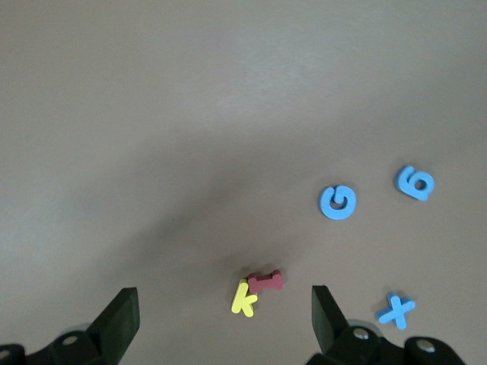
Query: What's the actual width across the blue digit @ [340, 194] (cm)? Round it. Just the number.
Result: 3
